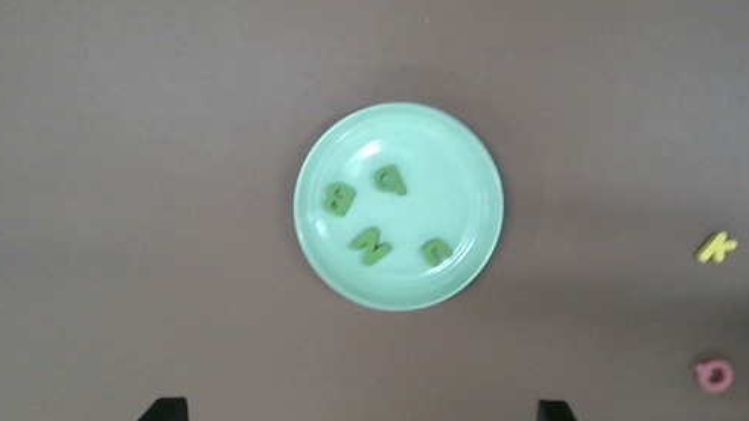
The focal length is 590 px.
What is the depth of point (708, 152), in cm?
57.5
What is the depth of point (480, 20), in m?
0.56
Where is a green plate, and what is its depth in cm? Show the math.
Position in the image: (439, 160)
Edges: (294, 206), (504, 206)
Apparent size = 504 - 294 = 210 px
Actual size ≈ 20.1 cm
Distance = focal length · actual size / apparent size = 590 · 20.1 / 210 = 56.5 cm
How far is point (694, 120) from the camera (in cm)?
57.1
